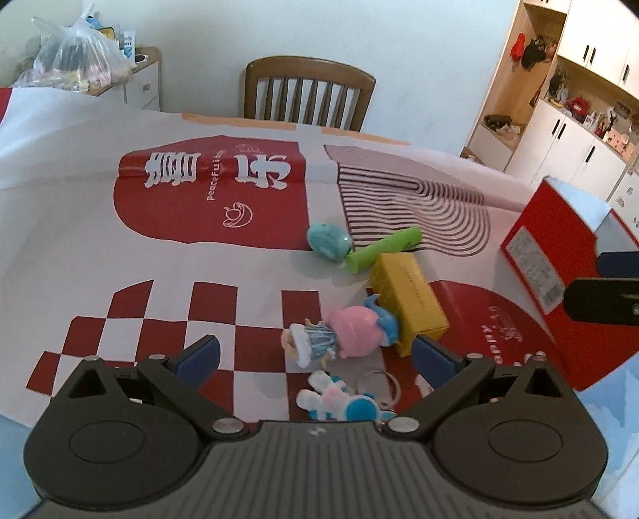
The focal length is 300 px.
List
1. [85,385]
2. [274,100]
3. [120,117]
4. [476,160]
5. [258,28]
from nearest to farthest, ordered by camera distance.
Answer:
[85,385] → [120,117] → [258,28] → [274,100] → [476,160]

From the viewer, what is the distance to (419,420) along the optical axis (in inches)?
2.40

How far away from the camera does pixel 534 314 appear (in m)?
0.258

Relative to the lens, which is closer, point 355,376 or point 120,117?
point 355,376

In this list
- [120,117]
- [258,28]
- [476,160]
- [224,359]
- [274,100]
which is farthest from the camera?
[476,160]

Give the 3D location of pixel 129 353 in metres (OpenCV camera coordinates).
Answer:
(-0.121, 0.056, 0.161)

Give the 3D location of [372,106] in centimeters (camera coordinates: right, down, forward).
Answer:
(22.1, -62.0, 102.9)

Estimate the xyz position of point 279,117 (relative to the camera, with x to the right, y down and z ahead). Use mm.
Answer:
(-131, -540, 990)

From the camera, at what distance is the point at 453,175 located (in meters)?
0.421

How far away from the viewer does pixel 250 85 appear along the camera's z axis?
838 mm

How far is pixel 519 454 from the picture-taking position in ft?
0.137

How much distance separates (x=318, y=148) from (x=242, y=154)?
0.125m

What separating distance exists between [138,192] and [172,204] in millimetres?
50

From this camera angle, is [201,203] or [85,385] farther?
[201,203]

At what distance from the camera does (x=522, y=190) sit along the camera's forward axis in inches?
18.44

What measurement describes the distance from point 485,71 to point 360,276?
1.251 meters

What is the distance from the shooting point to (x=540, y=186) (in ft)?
0.822

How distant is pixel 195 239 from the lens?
9.42 inches

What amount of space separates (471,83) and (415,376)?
1275mm

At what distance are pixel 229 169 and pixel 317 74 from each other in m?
0.813

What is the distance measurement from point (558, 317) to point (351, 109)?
3.337 feet

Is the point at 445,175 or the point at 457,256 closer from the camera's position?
the point at 457,256

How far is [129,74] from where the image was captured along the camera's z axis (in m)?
0.511
